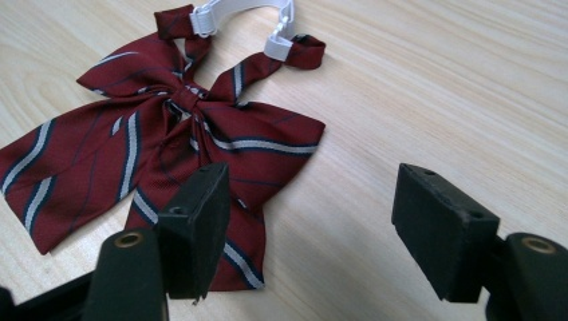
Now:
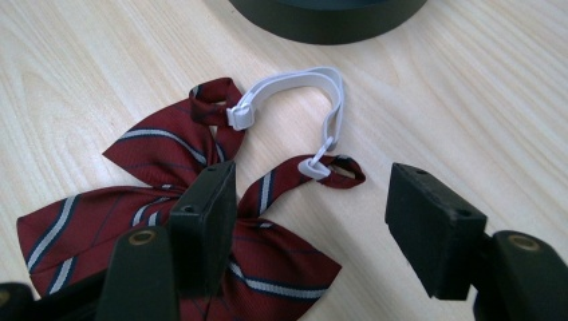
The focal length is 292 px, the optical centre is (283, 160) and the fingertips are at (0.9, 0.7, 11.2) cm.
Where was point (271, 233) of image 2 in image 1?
[251, 112]
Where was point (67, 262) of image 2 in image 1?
[45, 182]
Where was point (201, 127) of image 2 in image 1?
[169, 49]
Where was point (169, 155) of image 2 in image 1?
[142, 66]
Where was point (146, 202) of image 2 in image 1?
[124, 113]
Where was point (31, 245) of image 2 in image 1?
[5, 170]
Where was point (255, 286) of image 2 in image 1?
[242, 146]
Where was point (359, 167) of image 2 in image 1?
[318, 40]
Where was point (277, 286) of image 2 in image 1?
[265, 142]
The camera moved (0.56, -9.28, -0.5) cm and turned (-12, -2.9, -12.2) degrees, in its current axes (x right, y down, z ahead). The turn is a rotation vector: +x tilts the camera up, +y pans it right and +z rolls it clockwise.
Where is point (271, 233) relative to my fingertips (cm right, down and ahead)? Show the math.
Match in image 1: (251, 112)
Lens distortion: small
Without the rotation = (251, 112) rotated by (12, 2.9, 12.2) degrees = (283, 42)
Parallax in y = 42 - 233 = -191 px
Pixels from centre = 42 - 160 = -118 px
Depth = (focal length * move down - pixels from centre * move ahead) / parallax = (292 * (-9.28) - (-118) * (-0.5)) / (-191) = (-2709.76 - 59) / (-191) = -2768.76 / (-191) = 14.5 cm
Right of the camera = (x - centre x) * depth / focal length = (271 - 283) * 14.5 / 292 = -0.6 cm
Down from the camera = (y - centre y) * depth / focal length = (233 - 160) * 14.5 / 292 = 3.6 cm
From the fingertips = (right, down, depth) - fingertips = (-0.6, 3.6, 14.5) - (0.9, 0.7, 11.2) = (-1.5, 2.9, 3.3) cm
Would the fingertips close on that exact spot? no
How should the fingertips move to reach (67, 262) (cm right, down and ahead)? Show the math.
Match in image 1: (45, 182)
Lens distortion: small
Without the rotation = (45, 182) rotated by (12, 2.9, 12.2) degrees = (70, 73)
Parallax in y = 73 - 262 = -189 px
Pixels from centre = 73 - 160 = -87 px
Depth = (focal length * move down - pixels from centre * move ahead) / parallax = (292 * (-9.28) - (-87) * (-0.5)) / (-189) = (-2709.76 - 43.5) / (-189) = -2753.26 / (-189) = 14.6 cm
Right of the camera = (x - centre x) * depth / focal length = (67 - 283) * 14.6 / 292 = -10.8 cm
Down from the camera = (y - centre y) * depth / focal length = (262 - 160) * 14.6 / 292 = 5.1 cm
From the fingertips = (right, down, depth) - fingertips = (-10.8, 5.1, 14.6) - (0.9, 0.7, 11.2) = (-11.7, 4.4, 3.4) cm
Would the fingertips close on that exact spot? no
